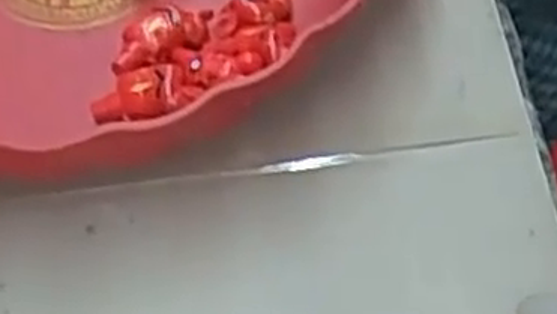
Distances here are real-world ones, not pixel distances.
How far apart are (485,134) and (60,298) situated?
0.14 m

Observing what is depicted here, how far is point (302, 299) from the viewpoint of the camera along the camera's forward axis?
1.050 ft

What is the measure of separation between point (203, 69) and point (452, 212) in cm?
9.3

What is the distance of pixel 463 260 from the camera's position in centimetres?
32.3

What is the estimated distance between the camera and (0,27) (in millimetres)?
395

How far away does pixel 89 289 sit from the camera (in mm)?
329

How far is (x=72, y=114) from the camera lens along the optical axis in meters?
0.37

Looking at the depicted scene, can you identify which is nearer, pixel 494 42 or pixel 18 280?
pixel 18 280

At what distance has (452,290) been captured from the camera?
1.041 ft

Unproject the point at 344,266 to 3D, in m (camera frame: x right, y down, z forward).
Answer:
(0.020, 0.033, 0.326)

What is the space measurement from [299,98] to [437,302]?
8.5cm

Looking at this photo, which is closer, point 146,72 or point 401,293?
point 401,293

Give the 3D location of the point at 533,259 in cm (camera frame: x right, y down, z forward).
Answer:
(7.6, 3.0, 31.9)

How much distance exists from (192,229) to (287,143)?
0.04 metres

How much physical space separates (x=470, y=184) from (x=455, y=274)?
33 mm

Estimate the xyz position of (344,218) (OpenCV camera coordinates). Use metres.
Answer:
(0.020, 0.019, 0.336)

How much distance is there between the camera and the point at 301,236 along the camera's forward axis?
1.097ft

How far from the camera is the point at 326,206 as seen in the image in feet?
1.11

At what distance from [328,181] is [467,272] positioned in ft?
0.18

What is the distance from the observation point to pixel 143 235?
0.34 metres
